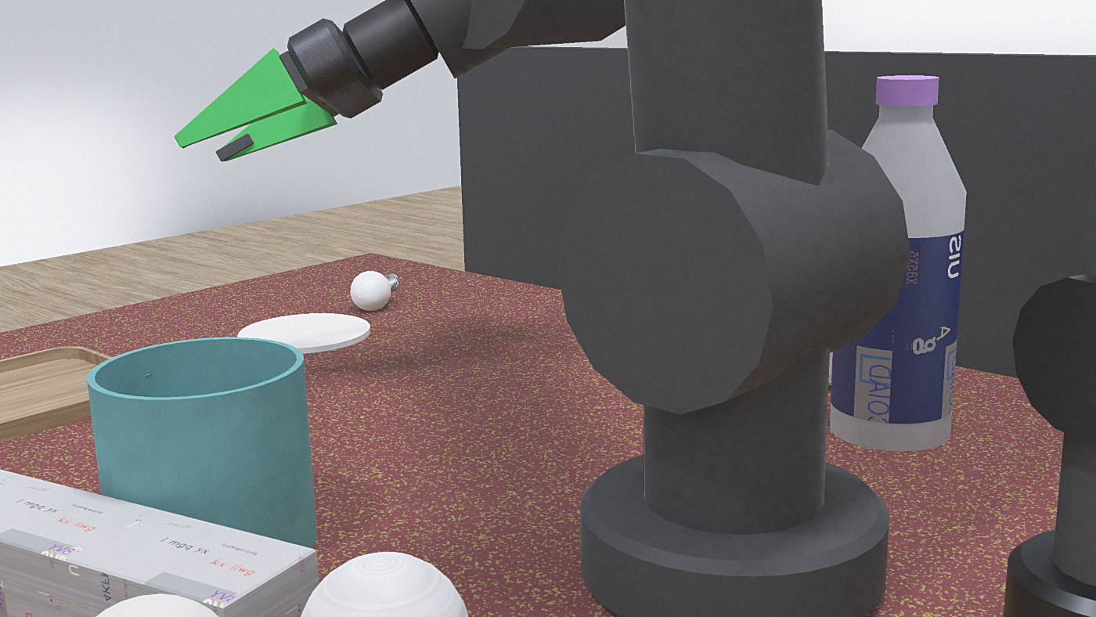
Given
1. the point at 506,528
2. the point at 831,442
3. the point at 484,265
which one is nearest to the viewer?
the point at 506,528

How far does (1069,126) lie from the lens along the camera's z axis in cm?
81.2

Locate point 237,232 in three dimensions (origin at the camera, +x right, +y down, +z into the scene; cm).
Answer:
(-139.0, -33.8, 539.5)

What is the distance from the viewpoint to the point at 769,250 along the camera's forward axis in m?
0.395

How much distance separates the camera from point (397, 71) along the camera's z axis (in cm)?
67.8

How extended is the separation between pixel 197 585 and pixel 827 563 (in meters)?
0.222

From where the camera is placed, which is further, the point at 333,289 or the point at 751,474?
the point at 333,289

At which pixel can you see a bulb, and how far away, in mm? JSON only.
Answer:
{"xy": [373, 290], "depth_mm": 910}

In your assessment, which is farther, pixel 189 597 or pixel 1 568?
pixel 1 568

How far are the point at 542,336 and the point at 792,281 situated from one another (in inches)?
17.82

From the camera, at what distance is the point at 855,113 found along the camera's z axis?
3.007ft

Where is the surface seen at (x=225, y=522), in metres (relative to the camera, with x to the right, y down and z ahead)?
(-0.131, 0.087, 0.487)

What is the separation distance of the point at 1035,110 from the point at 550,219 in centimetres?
46.9

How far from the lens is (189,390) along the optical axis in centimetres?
55.6

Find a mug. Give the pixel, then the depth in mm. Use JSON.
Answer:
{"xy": [210, 436], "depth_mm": 477}

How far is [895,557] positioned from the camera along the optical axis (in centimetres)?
50.7

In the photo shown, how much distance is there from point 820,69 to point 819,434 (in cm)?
13.7

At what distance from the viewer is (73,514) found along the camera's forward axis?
0.472m

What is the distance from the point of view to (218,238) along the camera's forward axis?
5280 millimetres
